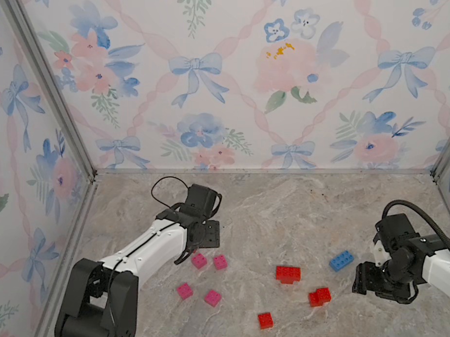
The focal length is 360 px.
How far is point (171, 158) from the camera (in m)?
1.228
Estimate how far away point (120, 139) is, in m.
1.171
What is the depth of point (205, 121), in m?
1.120
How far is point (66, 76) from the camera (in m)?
0.995
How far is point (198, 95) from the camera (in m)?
1.046
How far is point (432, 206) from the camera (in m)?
1.145
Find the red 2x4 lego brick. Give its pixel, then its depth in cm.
(284, 274), 95.1 cm
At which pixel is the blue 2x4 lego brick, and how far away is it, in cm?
(341, 261), 99.3 cm
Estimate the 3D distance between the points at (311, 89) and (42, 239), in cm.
85.5
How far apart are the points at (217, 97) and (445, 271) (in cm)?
75.3
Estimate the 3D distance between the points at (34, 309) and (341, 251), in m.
0.842
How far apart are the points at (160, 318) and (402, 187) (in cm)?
85.6
